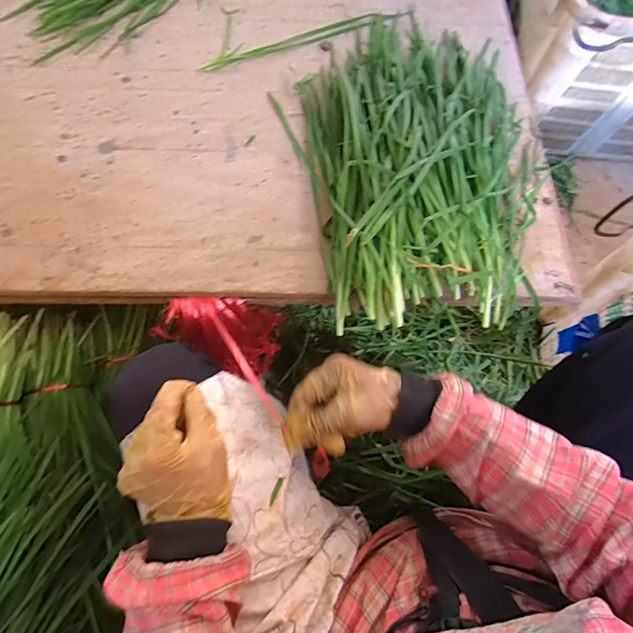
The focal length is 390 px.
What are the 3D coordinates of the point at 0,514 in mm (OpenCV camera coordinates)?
(-340, 213, 422)

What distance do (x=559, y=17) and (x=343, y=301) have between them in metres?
0.785

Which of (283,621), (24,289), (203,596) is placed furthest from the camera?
(24,289)

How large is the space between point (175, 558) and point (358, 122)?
479 mm

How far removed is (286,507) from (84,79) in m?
0.616

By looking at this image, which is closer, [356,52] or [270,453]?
[270,453]

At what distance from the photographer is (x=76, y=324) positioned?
565 mm

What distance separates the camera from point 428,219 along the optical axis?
0.417 m

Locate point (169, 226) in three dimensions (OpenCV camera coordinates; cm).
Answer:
(-17.5, -10.7, 46.8)

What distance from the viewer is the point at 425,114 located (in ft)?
1.634

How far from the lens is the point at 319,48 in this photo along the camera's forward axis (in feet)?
1.910

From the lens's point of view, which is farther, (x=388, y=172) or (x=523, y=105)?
(x=523, y=105)

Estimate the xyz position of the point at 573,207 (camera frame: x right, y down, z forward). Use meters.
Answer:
(0.657, -0.278, 1.005)

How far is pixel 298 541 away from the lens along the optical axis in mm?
372

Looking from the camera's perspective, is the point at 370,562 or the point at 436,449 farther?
the point at 370,562

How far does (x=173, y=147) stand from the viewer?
510mm

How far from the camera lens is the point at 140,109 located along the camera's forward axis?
532mm

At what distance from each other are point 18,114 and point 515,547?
0.769 m

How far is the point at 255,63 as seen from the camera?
0.574m

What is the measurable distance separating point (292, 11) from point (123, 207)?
0.411m

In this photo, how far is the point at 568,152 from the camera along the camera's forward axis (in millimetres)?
1000

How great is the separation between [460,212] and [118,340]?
1.611ft

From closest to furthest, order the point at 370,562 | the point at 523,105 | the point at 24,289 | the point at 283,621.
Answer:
the point at 283,621
the point at 370,562
the point at 24,289
the point at 523,105
